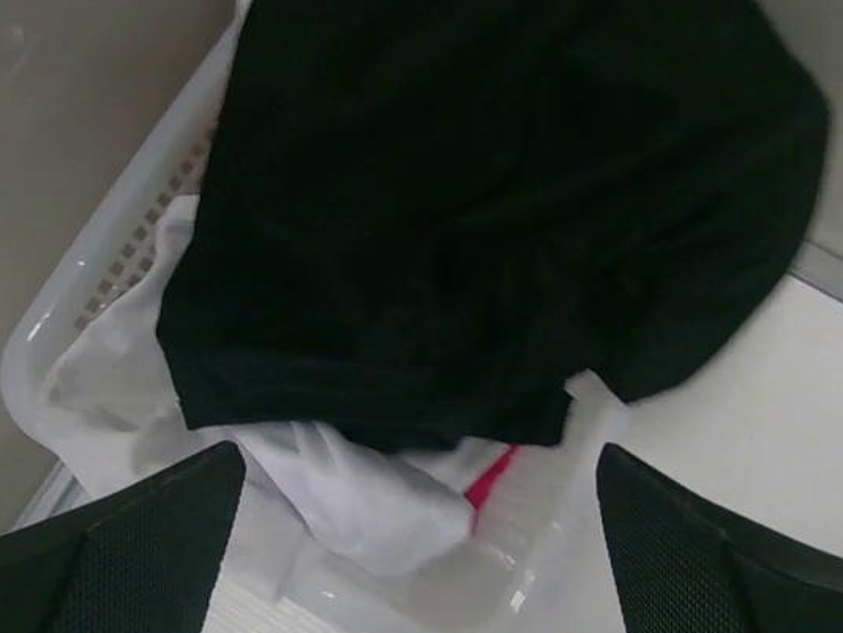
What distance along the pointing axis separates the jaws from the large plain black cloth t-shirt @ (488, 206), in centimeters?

17 centimeters.

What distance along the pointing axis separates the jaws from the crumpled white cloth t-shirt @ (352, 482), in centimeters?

5 centimeters.

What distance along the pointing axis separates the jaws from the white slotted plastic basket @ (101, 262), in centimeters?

15 centimeters.

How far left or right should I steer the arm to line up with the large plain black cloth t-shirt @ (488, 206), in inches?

Right 1 inch.

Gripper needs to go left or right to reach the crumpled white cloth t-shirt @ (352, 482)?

Left.

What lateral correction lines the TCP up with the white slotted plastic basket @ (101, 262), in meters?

Left 0.16 meters.

